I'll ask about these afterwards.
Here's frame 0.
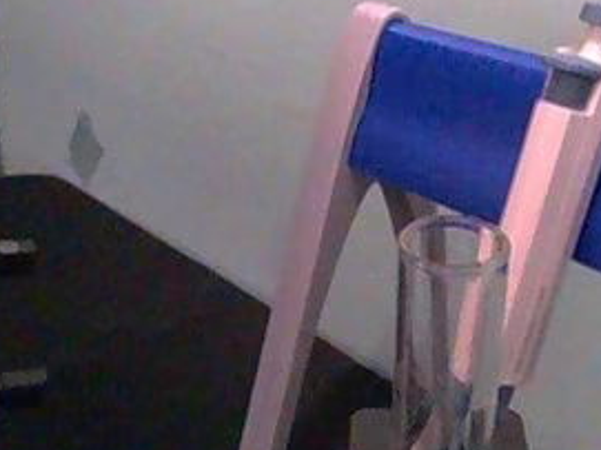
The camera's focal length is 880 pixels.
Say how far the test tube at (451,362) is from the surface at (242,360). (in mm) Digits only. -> 499
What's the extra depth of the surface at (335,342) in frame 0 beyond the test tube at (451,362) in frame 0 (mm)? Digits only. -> 505
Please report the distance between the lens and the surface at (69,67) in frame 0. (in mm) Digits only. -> 856
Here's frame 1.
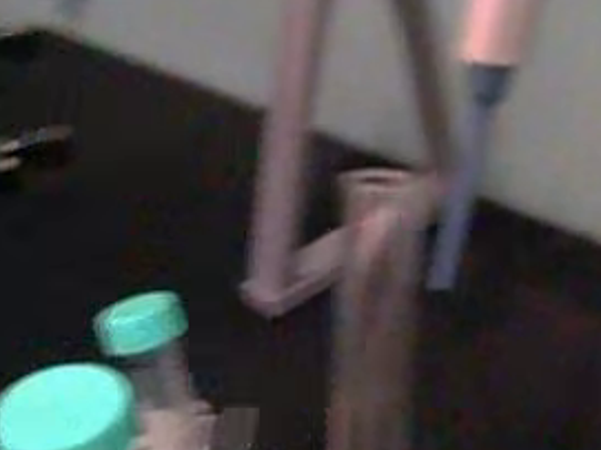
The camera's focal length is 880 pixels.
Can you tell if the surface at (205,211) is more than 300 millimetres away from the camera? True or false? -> True
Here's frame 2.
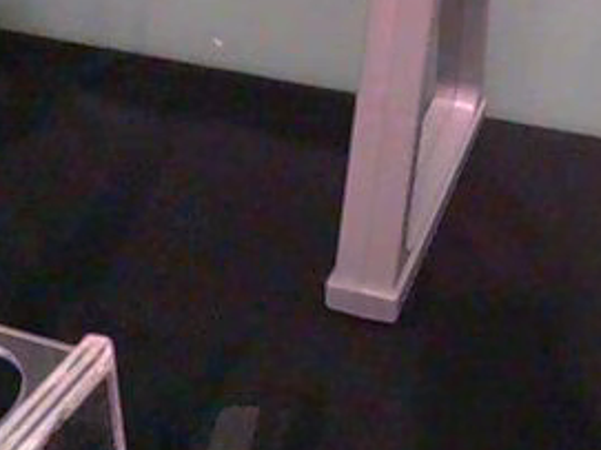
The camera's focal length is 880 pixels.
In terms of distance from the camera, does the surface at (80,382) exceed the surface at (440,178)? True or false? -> False
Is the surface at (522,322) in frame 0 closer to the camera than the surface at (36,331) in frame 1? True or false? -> True
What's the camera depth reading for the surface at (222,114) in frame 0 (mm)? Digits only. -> 685
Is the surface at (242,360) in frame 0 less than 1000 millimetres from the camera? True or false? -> True
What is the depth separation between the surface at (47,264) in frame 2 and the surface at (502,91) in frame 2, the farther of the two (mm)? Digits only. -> 102
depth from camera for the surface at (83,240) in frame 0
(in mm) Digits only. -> 788
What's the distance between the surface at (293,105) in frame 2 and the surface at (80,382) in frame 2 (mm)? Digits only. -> 285
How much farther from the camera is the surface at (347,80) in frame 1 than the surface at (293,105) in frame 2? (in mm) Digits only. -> 185
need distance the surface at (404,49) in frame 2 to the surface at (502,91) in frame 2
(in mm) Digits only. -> 174
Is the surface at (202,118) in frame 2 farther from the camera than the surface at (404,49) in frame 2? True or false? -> True
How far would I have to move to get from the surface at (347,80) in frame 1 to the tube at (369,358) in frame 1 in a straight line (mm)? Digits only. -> 432
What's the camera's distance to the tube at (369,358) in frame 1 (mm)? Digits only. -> 214
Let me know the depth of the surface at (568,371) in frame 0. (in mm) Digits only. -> 480
